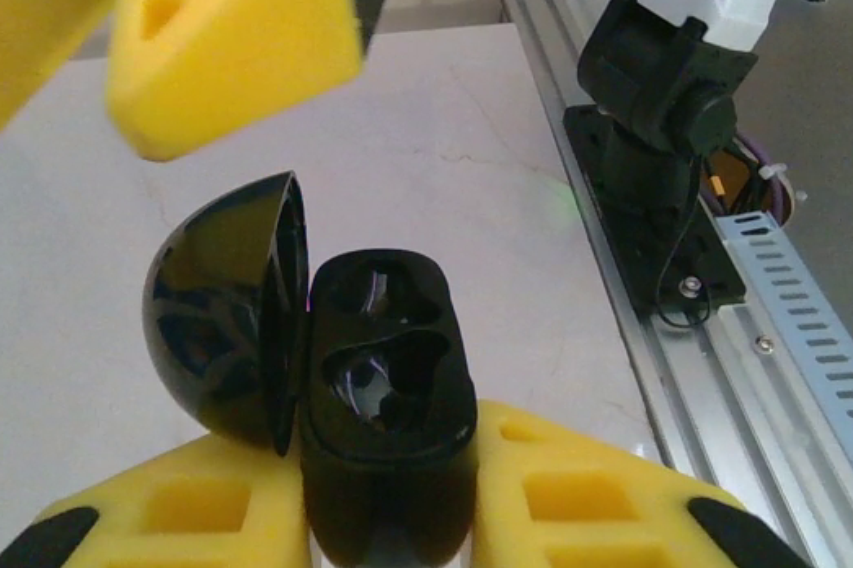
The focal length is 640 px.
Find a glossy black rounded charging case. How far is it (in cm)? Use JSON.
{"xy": [361, 353], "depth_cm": 7.8}
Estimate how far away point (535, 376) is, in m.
0.38
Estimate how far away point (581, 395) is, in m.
0.36
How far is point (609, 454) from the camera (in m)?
0.07
